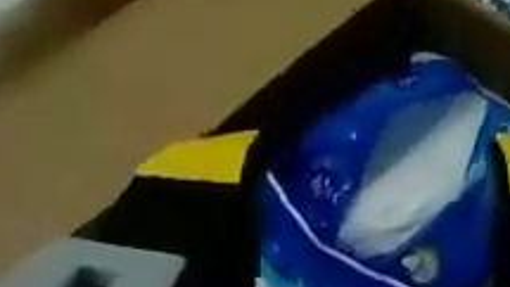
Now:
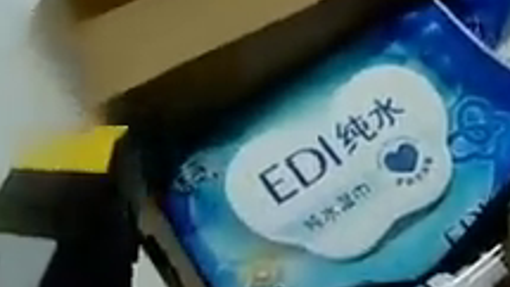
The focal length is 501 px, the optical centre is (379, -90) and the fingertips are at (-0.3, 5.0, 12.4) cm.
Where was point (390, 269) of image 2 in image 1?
out of view
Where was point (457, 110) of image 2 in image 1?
out of view
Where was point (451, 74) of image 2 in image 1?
[285, 264]
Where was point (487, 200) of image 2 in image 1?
out of view
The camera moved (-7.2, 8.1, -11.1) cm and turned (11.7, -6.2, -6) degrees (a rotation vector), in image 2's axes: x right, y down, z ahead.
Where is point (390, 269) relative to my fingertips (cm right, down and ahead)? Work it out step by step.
Match in image 1: out of view, so can't triangulate
Depth ≈ 16.9 cm
Right of the camera ≈ 0.4 cm
Down from the camera ≈ 14.9 cm
From the fingertips = (right, down, depth) − fingertips = (0.4, 14.9, 16.9) − (-0.3, 5.0, 12.4) = (0.7, 9.9, 4.5) cm
If I closed now, would that point be between the fingertips? no
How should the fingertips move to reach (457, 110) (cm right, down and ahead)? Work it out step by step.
Match in image 1: out of view, so can't triangulate
Depth ≈ 22.5 cm
Right of the camera ≈ 3.8 cm
Down from the camera ≈ 9.6 cm
From the fingertips = (right, down, depth) − fingertips = (3.8, 9.6, 22.5) − (-0.3, 5.0, 12.4) = (4.1, 4.6, 10.1) cm
If I closed now, would that point be between the fingertips? no
